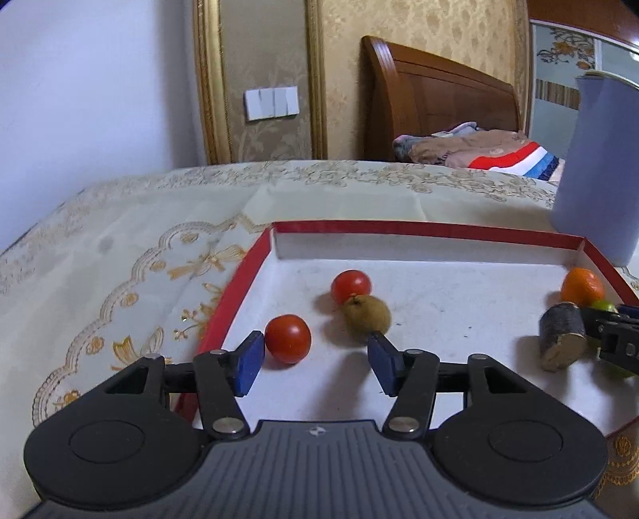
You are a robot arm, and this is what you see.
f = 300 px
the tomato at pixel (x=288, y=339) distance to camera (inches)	6.2
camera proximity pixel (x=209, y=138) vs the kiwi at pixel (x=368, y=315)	kiwi at pixel (x=368, y=315)
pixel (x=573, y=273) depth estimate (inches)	7.0
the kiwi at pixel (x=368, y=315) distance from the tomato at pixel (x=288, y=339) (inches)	1.9
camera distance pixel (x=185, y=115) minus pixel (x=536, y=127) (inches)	-68.5
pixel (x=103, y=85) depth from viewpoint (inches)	21.0
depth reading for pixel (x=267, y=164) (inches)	20.4
